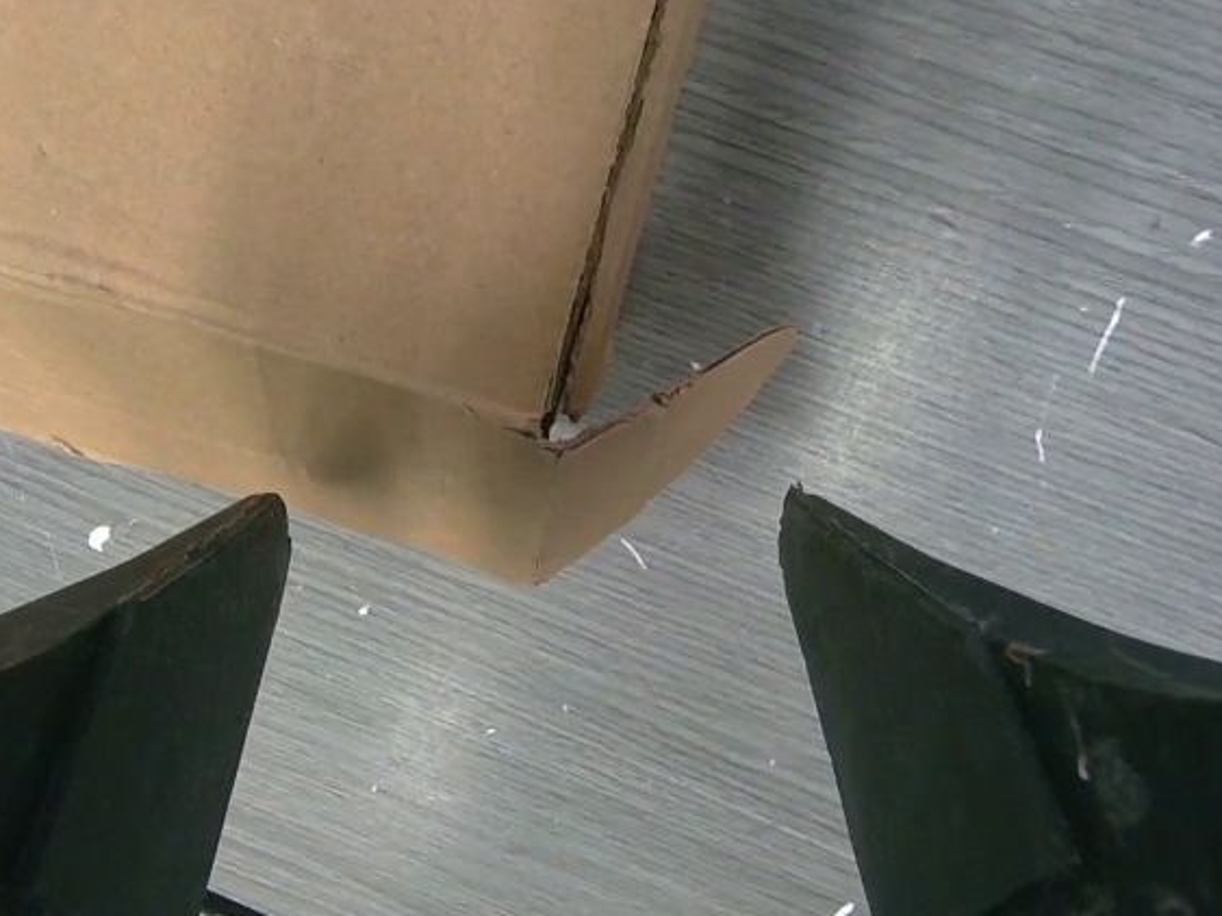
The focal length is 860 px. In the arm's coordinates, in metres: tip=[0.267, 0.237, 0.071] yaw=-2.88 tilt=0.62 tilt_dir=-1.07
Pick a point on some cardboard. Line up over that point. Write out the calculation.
Cardboard: at (257, 172)
Spot straight below the gripper: (525, 507)
Offset right in the picture ≈ -0.034 m
Offset up in the picture ≈ 0.057 m
Picture right, in the arm's axes = (cos(yaw), sin(yaw)) = (cos(-2.88), sin(-2.88)) = (-0.966, -0.259)
Picture up, in the arm's axes = (-sin(yaw), cos(yaw)) = (0.259, -0.966)
Move = offset right × picture right + offset up × picture up = -0.034 × (-0.966, -0.259) + 0.057 × (0.259, -0.966) = (0.048, -0.046) m
Goal = tip + move = (0.267, 0.237) + (0.048, -0.046) = (0.315, 0.191) m
Length of the move = √(0.048² + (-0.046)²) = 0.066 m
Already lined up (within 0.02 m)? 0.066 ≥ 0.02, so no
